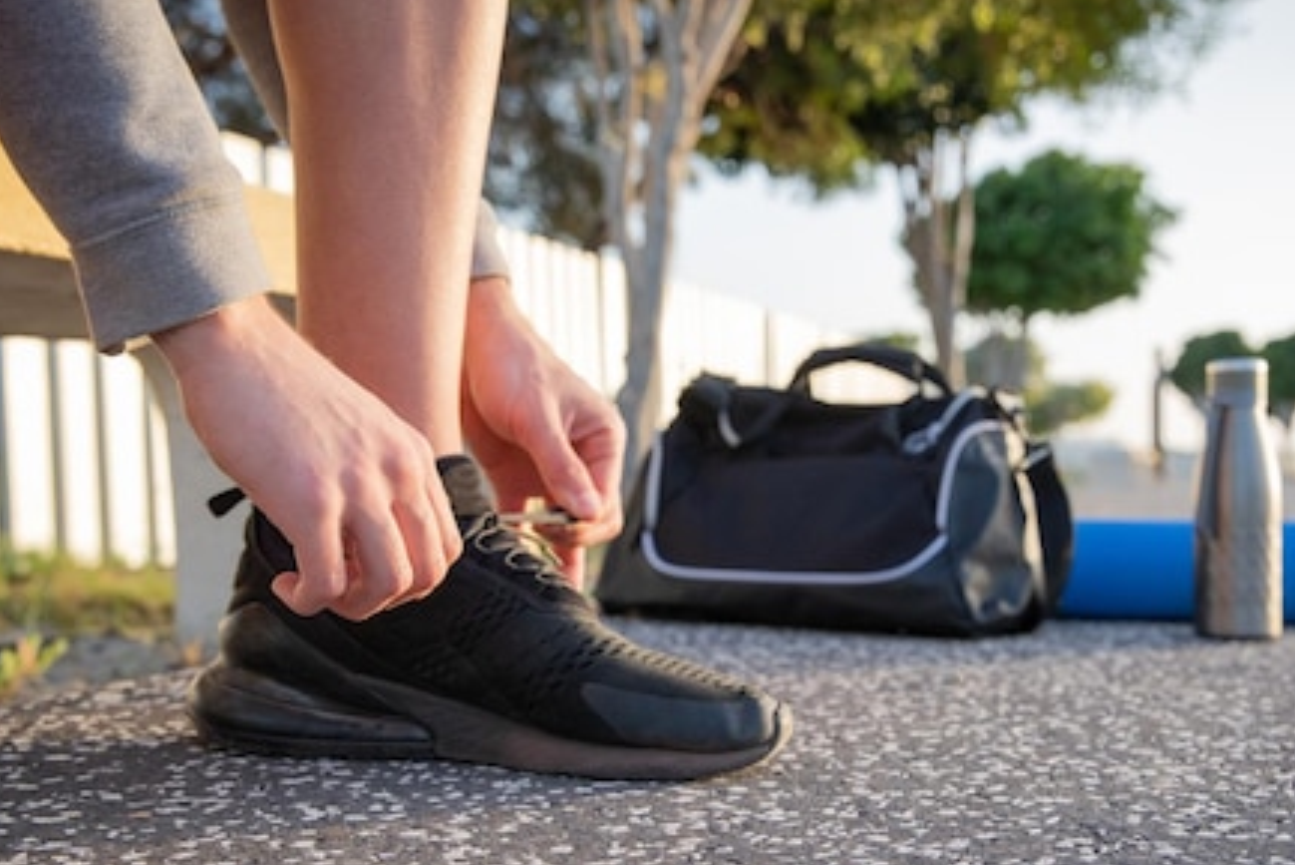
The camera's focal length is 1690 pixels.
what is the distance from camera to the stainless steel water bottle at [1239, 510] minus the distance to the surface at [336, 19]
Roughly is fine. Close to 54 cm.
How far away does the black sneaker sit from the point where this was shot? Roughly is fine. Estimated at 92 cm.
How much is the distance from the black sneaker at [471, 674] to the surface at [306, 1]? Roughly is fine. About 36 cm.
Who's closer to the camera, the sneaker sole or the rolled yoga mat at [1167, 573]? The sneaker sole is nearer the lens.
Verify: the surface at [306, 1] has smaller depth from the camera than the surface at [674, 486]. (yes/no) Yes.
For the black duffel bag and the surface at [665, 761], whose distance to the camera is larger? It would be the black duffel bag.
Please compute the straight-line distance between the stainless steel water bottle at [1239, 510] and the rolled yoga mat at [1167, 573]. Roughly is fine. Close to 13 cm.
